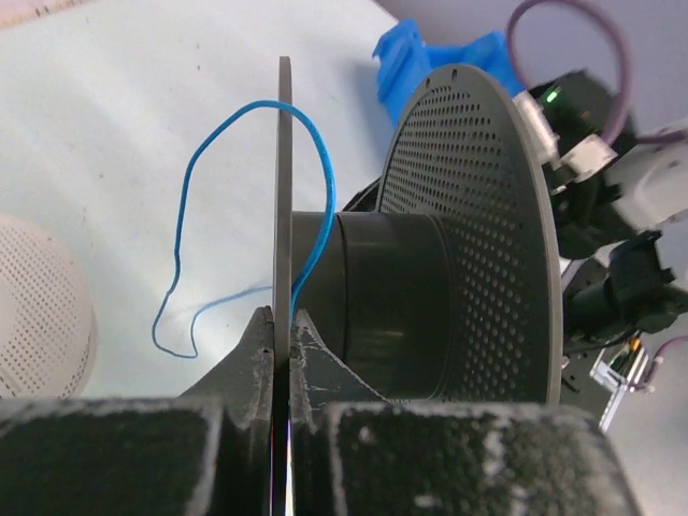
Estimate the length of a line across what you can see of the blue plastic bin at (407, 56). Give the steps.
Actual size ~ 17.9 cm
Edge pixels: (378, 78), (506, 46)
Size in pixels = sqrt((506 - 378)**2 + (78 - 46)**2) = 132 px
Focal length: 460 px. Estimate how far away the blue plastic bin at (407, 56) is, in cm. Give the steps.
Distance = focal length * actual size / size in pixels = 460 * 17.9 / 132 = 62.4 cm
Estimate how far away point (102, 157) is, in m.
0.519
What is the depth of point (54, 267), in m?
0.381
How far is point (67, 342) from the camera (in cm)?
35.6
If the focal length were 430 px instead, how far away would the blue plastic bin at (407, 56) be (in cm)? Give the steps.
Distance = focal length * actual size / size in pixels = 430 * 17.9 / 132 = 58.3 cm
